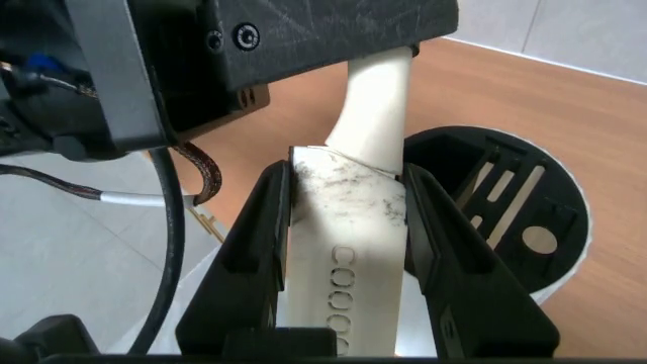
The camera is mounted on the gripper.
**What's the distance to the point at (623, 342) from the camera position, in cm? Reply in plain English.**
Around 33.4 cm.

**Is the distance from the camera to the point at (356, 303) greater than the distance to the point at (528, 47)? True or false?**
false

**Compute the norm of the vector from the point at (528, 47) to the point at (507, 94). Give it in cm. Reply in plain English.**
Approximately 8.9 cm.

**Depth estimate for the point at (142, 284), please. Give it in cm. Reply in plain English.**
Close to 113.7 cm.

